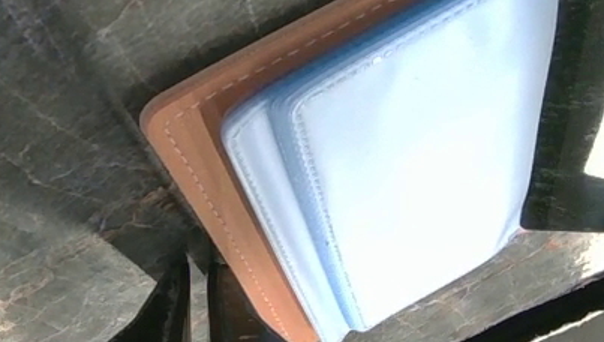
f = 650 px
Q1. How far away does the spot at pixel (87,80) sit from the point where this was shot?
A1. About 9.9 cm.

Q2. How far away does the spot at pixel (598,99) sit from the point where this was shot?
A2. About 13.9 cm.

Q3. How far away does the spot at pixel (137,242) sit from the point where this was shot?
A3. About 13.2 cm.

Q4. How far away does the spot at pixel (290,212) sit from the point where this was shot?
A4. About 12.5 cm.

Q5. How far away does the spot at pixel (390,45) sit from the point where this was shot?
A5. About 10.9 cm.

